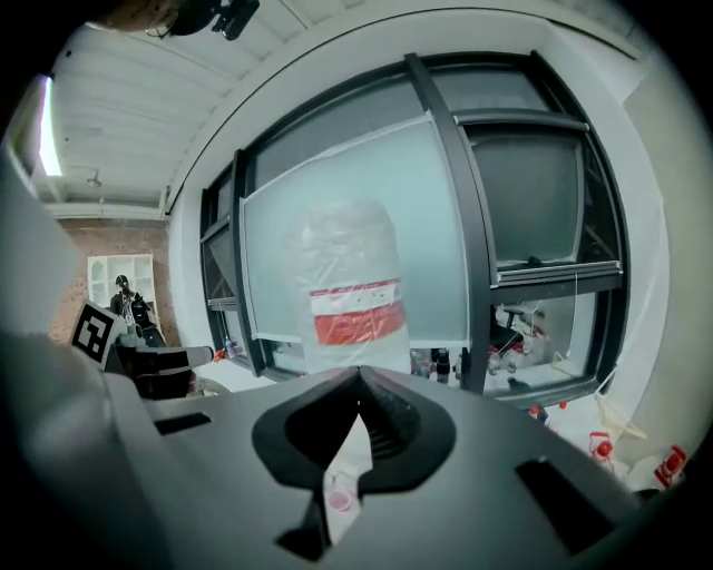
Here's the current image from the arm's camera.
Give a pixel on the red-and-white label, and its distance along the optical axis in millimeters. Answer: 358,311, 274 mm
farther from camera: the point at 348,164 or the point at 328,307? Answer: The point at 348,164
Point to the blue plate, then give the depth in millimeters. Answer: Not in this picture
